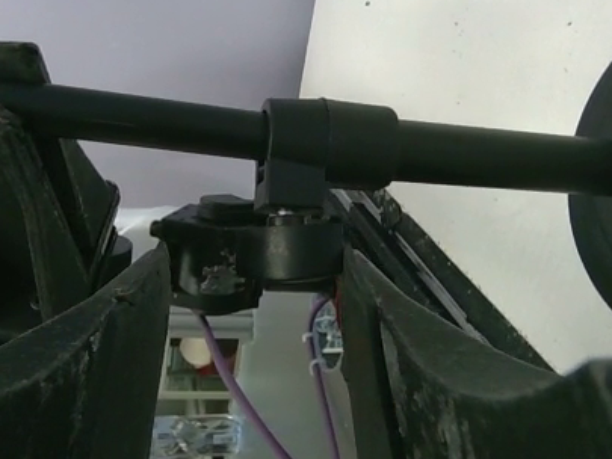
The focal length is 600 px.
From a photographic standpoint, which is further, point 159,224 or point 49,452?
point 159,224

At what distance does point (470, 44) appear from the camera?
1.072 ft

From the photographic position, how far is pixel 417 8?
393mm

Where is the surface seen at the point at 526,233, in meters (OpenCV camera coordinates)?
(0.101, 0.001, 0.278)

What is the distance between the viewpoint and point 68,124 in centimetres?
13.0

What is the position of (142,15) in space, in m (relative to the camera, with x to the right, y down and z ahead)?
(-0.184, -0.241, 0.644)

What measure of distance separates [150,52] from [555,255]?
1.771 ft

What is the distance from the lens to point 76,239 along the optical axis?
0.558ft

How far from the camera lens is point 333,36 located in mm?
563

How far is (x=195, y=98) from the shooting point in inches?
27.50

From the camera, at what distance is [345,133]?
138 mm

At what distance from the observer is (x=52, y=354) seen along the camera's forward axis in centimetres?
8.3

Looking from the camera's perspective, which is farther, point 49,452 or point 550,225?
point 550,225

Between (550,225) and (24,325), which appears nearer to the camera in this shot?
(24,325)

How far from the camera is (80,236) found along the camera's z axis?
0.17 meters

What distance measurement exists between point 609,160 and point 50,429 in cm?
14.3

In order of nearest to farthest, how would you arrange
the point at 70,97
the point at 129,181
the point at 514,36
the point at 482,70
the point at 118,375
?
the point at 118,375 → the point at 70,97 → the point at 514,36 → the point at 482,70 → the point at 129,181

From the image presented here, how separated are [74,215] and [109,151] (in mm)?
580

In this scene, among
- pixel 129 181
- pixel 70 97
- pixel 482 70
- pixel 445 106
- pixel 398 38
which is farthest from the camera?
pixel 129 181

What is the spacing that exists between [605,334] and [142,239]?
0.980 ft

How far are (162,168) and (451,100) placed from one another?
469 millimetres

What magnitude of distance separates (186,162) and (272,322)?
0.22m

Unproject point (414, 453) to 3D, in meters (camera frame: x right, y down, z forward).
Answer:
(0.013, 0.026, 0.072)
